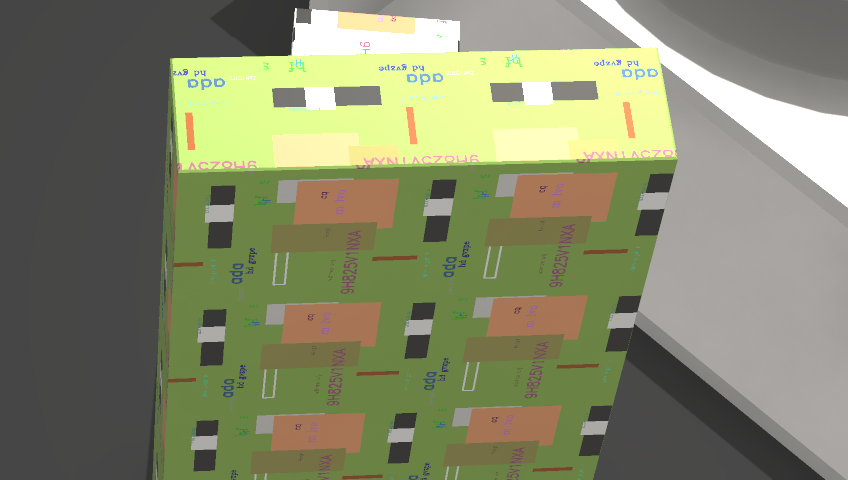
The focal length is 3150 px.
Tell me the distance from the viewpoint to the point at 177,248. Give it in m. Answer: ~1.16 m
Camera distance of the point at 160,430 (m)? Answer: ~1.31 m
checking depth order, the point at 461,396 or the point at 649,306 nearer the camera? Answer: the point at 461,396
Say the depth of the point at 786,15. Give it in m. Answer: ~1.34 m
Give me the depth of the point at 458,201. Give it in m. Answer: ~1.16 m
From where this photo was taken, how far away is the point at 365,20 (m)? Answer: ~1.34 m
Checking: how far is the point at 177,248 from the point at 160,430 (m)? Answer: ~0.17 m
